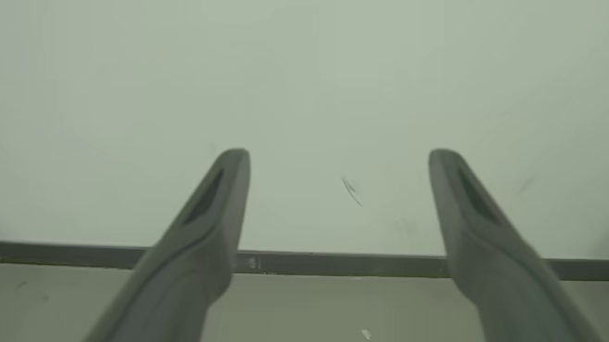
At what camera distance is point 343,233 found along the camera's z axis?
72.7 centimetres

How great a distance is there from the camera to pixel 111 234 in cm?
76.4

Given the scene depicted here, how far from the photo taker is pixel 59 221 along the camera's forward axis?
75.6 centimetres

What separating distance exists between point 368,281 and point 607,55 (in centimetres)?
48.1

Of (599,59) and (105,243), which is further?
(105,243)

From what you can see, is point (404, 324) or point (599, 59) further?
point (404, 324)

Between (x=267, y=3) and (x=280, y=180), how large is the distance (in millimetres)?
261

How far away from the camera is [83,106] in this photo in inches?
24.75

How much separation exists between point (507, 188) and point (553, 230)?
0.12 metres

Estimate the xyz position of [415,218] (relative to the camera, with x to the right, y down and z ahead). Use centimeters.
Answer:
(17.0, 7.3, 70.0)

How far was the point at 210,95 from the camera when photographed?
23.76 inches

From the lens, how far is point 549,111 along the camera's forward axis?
0.57 meters

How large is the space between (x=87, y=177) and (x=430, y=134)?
500mm

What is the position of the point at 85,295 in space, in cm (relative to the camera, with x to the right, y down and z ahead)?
(-32.4, 18.2, 73.5)

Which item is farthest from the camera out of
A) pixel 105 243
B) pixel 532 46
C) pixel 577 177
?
pixel 105 243

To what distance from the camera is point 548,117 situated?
1.896 feet

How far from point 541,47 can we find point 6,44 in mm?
675

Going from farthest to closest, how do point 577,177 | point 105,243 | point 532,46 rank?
point 105,243, point 577,177, point 532,46

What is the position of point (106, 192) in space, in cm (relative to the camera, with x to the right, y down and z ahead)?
(-29.3, 3.1, 71.5)

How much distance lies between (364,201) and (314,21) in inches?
11.18

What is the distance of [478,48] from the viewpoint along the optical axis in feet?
1.75

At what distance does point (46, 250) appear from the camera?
78.6 cm

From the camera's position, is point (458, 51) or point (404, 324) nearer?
point (458, 51)
